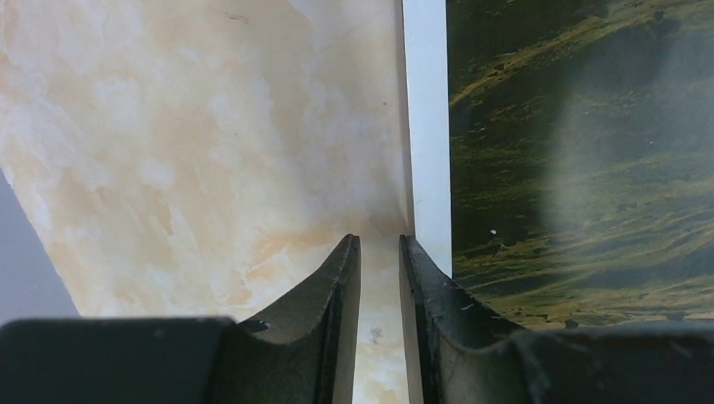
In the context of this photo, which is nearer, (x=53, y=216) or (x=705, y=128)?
(x=705, y=128)

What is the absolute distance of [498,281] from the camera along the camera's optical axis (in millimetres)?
144

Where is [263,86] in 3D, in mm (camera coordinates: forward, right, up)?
(148, -32, 40)

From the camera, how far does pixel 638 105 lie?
112mm

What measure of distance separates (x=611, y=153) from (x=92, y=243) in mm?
221

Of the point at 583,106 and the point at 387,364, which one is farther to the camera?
the point at 387,364

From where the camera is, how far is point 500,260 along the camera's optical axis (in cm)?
14.2

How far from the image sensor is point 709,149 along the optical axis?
11.0cm

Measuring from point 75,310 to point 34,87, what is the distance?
0.116 meters

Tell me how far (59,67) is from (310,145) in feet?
0.370

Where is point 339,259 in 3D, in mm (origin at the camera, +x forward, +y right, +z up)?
(117, -5, -16)

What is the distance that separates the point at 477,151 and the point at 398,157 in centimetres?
2.6

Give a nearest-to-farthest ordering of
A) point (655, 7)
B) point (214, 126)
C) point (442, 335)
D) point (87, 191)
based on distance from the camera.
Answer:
point (442, 335) → point (655, 7) → point (214, 126) → point (87, 191)

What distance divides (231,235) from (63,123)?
88mm

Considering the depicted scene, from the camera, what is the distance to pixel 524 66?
4.65 inches

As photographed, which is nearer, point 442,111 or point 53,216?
point 442,111

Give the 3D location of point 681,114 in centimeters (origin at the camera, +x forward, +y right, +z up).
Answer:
(11.0, 8.9, 2.4)

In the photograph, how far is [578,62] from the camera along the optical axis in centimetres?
11.3

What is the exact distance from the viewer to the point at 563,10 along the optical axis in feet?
0.362

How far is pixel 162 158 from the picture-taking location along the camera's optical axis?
0.174 metres

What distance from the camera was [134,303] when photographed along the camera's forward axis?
0.212 meters

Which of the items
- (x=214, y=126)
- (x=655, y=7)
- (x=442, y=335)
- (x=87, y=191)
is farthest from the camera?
(x=87, y=191)

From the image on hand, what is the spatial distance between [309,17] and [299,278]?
0.098 meters
